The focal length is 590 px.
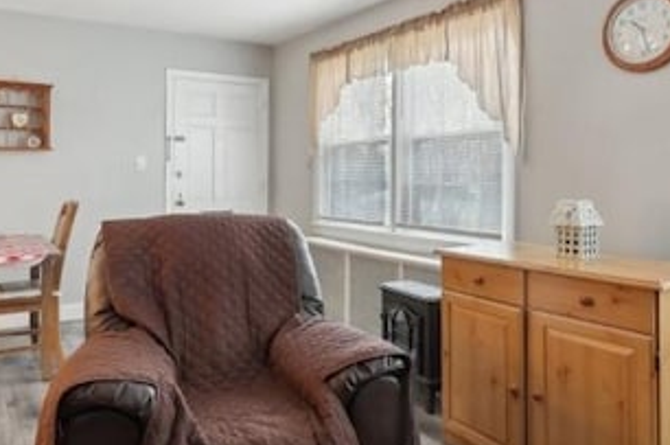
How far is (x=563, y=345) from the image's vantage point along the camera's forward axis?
2.17 meters

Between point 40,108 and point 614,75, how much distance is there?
12.6 feet

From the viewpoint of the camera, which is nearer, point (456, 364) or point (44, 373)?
point (456, 364)

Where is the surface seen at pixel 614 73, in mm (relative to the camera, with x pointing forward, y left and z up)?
(2666, -1244, 679)

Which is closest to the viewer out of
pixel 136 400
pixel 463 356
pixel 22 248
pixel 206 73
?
pixel 136 400

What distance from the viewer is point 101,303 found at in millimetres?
2042

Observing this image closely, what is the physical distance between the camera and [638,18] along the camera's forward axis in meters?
2.55

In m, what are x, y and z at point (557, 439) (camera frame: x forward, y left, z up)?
(2.22, -0.78, -0.75)

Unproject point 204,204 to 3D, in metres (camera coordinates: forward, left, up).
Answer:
(5.10, 1.15, 0.17)

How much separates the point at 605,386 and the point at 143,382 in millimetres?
1475

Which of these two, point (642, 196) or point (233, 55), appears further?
point (233, 55)

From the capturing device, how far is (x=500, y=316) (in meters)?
2.38

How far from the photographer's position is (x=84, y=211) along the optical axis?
15.0 feet

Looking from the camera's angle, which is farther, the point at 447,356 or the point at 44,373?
the point at 44,373

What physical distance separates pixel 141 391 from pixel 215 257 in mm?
727

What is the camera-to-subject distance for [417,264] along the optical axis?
3563mm

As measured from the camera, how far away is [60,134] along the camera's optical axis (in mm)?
4403

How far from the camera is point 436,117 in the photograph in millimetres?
3697

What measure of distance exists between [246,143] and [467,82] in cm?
251

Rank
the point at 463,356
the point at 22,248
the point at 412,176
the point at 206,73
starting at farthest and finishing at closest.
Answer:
the point at 206,73
the point at 412,176
the point at 22,248
the point at 463,356

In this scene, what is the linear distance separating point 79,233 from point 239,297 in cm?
295

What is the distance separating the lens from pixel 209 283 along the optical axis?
2128 mm

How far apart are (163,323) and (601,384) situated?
1475mm
